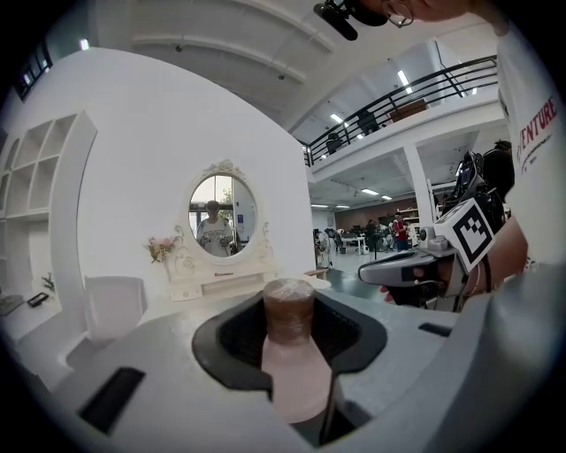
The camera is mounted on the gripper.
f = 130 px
**Find the depth of the spot at (291, 330). In centimeters, please. Round it. Write numbers in words.**
seven centimetres

**Distance of the brown cap seen at (290, 305) from the lens? In centimeters, please. Round it. Write numbers in words.**
seven centimetres

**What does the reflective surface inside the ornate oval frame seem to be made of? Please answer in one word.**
Glass

**I'd like to know the distance between the brown cap seen at (290, 305) and the spot at (291, 330). In centimeters, please. Round it. Write numbers in words.**
two centimetres

**Please determine how far apart the spot at (274, 128) and the spot at (271, 181) are. In centimeters, please. Round it. Write numbers in words.**
sixty-two centimetres

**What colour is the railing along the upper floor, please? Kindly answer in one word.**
Black

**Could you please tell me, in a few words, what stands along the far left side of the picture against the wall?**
A white shelving unit

